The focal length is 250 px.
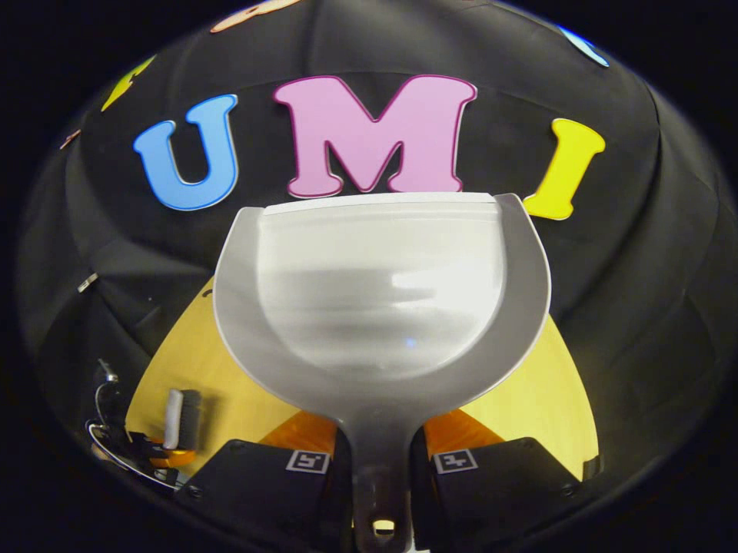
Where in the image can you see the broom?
(180, 418)

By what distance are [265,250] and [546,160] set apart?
1.628 ft

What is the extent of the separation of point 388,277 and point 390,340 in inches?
1.70

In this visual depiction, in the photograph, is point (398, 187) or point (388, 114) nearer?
point (388, 114)

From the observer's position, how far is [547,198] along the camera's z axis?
0.390 metres

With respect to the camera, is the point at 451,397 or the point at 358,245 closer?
the point at 451,397

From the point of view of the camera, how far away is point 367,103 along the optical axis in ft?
0.995

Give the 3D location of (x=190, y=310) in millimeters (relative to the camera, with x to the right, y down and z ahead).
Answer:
(-555, 115, 604)

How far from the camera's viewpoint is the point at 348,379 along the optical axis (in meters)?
0.127

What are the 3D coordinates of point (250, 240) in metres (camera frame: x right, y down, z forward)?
(-0.085, -0.030, 0.160)

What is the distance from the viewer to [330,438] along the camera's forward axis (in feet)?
0.252

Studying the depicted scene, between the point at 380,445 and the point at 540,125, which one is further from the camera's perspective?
the point at 540,125

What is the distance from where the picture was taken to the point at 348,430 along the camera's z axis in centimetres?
8.2

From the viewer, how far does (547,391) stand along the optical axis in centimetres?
34.0

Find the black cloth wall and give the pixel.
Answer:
[653, 254]

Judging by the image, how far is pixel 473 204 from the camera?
0.149 meters

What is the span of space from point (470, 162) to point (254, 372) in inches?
18.19

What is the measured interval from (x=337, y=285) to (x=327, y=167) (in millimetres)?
362

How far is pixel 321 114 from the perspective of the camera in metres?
0.324
